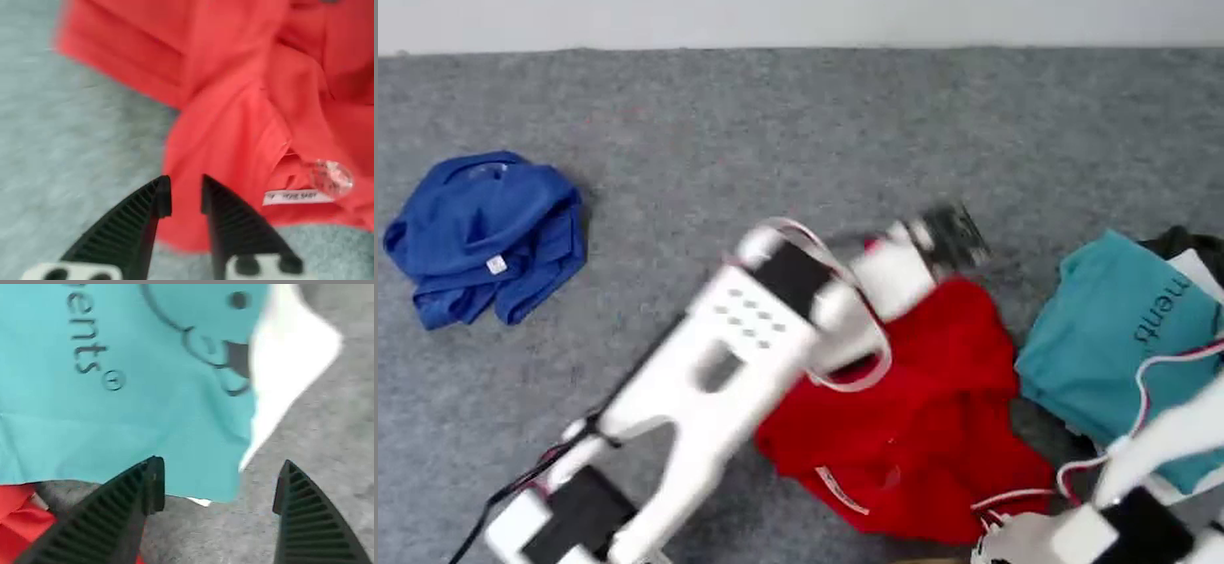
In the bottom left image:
Input: Which lies at the greater depth: the spot at (64, 328) or the spot at (249, 451)? Tell me briefly.
Output: It's the spot at (249, 451).
Input: Which lies at the greater depth: the spot at (191, 480) or the spot at (207, 337)? Tell me briefly.
Output: It's the spot at (191, 480).
Input: Give an estimate of the distance between the spot at (249, 451) and the folded teal shirt seen at (85, 377). Tell me briefly.
Output: Around 4.3 in, point to point.
Input: Could you tell me how far apart the spot at (116, 368) and the spot at (213, 353) really are? Tell me briefly.
Output: Somewhere around 2.1 in.
Input: Tell me if the folded teal shirt seen at (85, 377) is nearer to the camera than 20 in. Return a boolean.
Output: true
Input: Camera distance of the spot at (213, 353)? Tell me briefly.
Output: Close to 7.4 in.
Input: Does the spot at (116, 368) fall at a range of less than 4 in from the camera? Return a boolean.
Output: false
